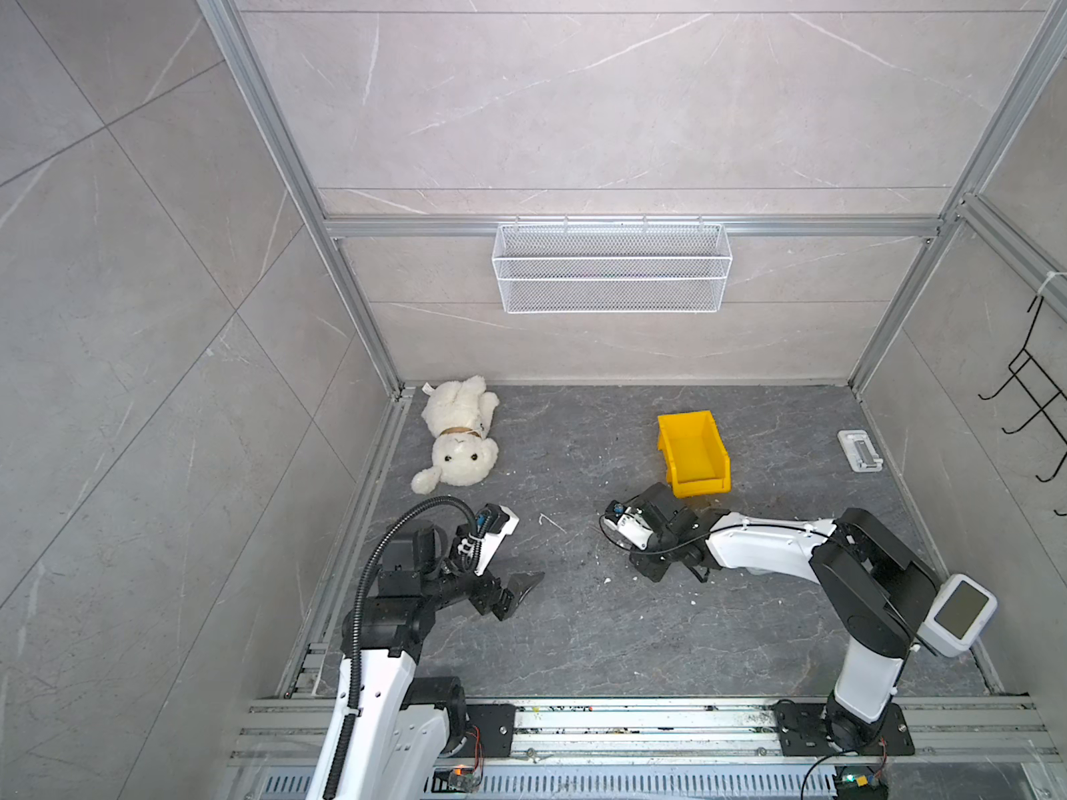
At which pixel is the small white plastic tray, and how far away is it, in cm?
(856, 445), 109.7 cm
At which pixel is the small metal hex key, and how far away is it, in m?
(553, 522), 0.988 m
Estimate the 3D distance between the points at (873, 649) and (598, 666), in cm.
45.5
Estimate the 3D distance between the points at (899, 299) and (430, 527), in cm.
105.6
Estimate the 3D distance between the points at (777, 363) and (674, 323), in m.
0.303
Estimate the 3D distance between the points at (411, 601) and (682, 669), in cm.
48.5
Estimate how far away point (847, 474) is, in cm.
106.9
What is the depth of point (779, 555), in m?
0.573
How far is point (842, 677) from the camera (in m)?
0.625
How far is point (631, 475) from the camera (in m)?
1.062
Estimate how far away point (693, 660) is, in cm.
82.0
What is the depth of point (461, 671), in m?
0.811
